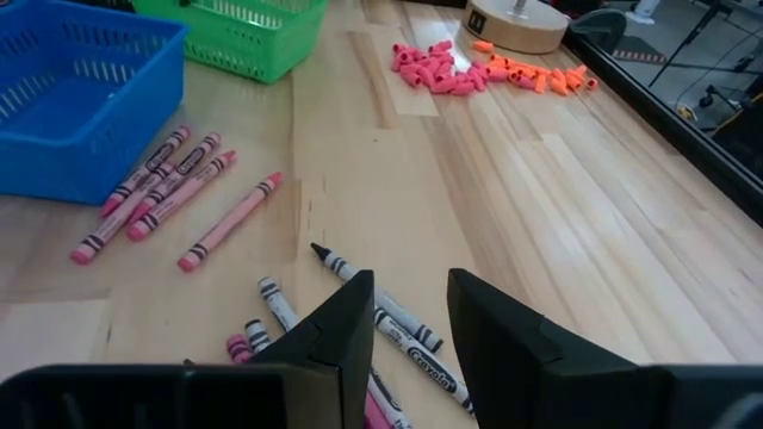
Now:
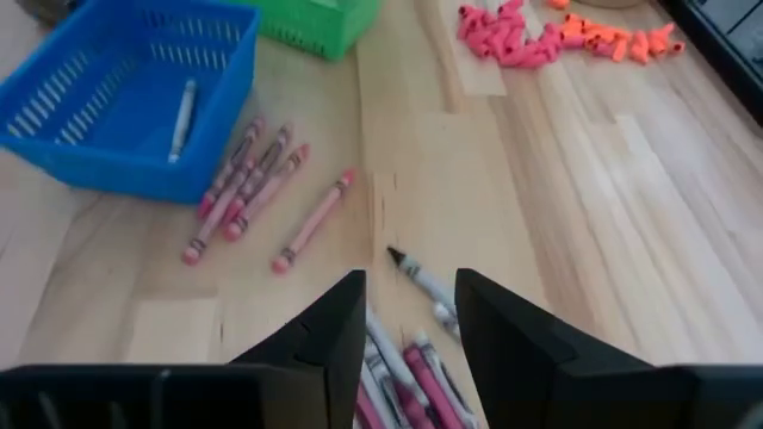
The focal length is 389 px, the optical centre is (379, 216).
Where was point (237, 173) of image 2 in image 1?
[152, 175]
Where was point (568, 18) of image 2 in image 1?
[492, 58]
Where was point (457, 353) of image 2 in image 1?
[385, 347]
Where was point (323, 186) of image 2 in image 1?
[247, 190]
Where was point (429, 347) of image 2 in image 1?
hidden
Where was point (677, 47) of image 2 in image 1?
[591, 82]
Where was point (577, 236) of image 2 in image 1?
[512, 234]
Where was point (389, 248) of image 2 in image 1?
[313, 246]
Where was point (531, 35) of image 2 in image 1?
[459, 69]
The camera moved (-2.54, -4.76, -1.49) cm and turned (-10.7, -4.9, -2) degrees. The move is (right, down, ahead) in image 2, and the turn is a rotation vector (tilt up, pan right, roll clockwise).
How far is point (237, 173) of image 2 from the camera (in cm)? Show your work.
Same point in image 1: (152, 175)
Lens distortion: small
With the camera's turn undone = (152, 175) rotated by (10.7, 4.9, 2) degrees = (190, 95)
Shift in y = 95 - 173 = -78 px
Pixels from centre = 95 - 216 = -121 px
Depth = (focal length * move down - pixels from centre * move ahead) / shift = (389 * (-4.76) - (-121) * (-1.49)) / (-78) = (-1851.64 - 180.29) / (-78) = -2031.93 / (-78) = 26.1 cm
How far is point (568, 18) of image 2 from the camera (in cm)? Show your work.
Same point in image 1: (492, 58)
Lens distortion: small
With the camera's turn undone = (492, 58) rotated by (10.7, 4.9, 2) degrees = (551, -36)
Shift in y = -36 - 18 = -54 px
Pixels from centre = -36 - 216 = -252 px
Depth = (focal length * move down - pixels from centre * move ahead) / shift = (389 * (-4.76) - (-252) * (-1.49)) / (-54) = (-1851.64 - 375.48) / (-54) = -2227.12 / (-54) = 41.2 cm
